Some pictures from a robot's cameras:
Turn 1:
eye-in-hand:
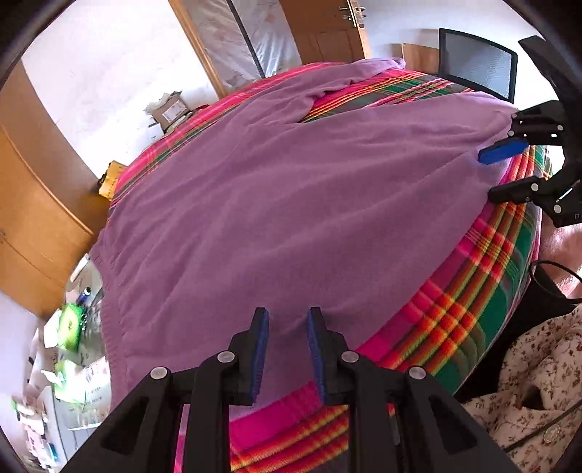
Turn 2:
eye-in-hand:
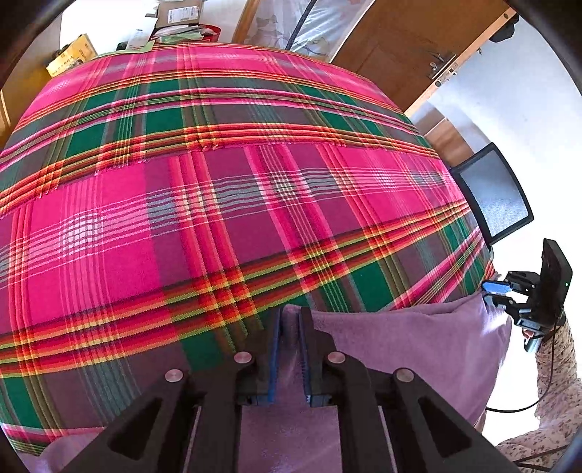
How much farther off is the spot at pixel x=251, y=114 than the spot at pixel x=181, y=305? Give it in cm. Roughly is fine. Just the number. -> 8
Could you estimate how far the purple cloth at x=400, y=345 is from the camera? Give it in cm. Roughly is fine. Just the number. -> 14
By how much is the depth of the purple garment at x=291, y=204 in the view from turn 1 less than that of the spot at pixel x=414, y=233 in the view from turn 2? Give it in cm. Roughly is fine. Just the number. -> 4
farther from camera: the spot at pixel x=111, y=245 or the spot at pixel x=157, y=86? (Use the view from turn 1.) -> spot at pixel x=157, y=86
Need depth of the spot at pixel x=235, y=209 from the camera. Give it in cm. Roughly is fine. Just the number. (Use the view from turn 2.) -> 14
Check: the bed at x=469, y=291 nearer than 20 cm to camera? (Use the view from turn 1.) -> Yes.
